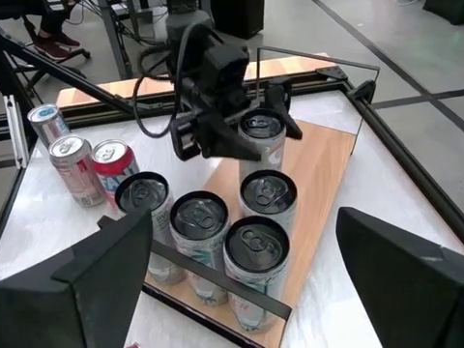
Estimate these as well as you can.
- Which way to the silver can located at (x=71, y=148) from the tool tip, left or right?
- For the silver can located at (x=71, y=148), it's left.
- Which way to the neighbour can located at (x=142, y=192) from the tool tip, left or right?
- For the neighbour can located at (x=142, y=192), it's left.
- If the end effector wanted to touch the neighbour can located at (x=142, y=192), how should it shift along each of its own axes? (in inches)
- It's 3.4 inches left, 2.8 inches down and 7.4 inches forward in the gripper's frame.
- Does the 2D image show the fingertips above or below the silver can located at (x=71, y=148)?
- The fingertips appear below the silver can located at (x=71, y=148) in the 2D image.
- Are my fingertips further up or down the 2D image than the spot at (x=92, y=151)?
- The fingertips are further down in the 2D image.
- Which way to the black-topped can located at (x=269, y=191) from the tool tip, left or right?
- For the black-topped can located at (x=269, y=191), it's right.
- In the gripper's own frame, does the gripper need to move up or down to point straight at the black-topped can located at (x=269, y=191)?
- The gripper should go down.
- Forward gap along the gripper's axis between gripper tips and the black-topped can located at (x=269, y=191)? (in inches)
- Close to 7.1 inches.
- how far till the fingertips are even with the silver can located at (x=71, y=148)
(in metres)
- Approximately 0.366 metres.
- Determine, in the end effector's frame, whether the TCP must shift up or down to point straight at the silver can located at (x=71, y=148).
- For pointing at the silver can located at (x=71, y=148), the required vertical shift in the gripper's frame is down.
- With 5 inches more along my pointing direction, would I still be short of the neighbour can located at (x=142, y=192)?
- yep
